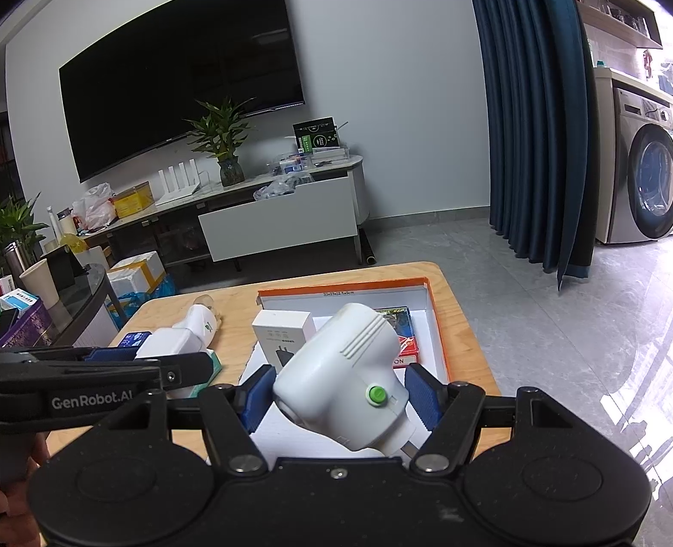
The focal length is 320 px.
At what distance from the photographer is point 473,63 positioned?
1.282 metres

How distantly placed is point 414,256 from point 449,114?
783mm

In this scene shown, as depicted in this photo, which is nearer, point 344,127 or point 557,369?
point 557,369

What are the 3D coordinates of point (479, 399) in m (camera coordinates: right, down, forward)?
(0.040, 0.034, 0.077)

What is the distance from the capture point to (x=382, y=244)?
5.221 ft

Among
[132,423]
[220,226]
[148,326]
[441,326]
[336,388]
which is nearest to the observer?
[132,423]

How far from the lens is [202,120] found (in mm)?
1208

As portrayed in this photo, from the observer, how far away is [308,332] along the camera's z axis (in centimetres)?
30.6

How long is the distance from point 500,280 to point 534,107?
0.721 meters

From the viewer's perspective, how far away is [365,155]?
1.542 m

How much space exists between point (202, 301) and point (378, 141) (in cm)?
134.4

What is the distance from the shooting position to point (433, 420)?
0.303 feet

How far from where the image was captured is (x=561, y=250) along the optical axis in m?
0.968

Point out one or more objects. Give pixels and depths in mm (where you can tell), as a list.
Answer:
- glass side table [80,302]
- tray [436,328]: 333 mm
- green button [377,395]: 108 mm

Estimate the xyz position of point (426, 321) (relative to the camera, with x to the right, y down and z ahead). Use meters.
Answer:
(0.113, 0.059, 0.386)

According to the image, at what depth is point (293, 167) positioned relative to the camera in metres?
1.291

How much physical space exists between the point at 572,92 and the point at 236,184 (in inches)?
54.67

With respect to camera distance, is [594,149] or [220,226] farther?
[220,226]
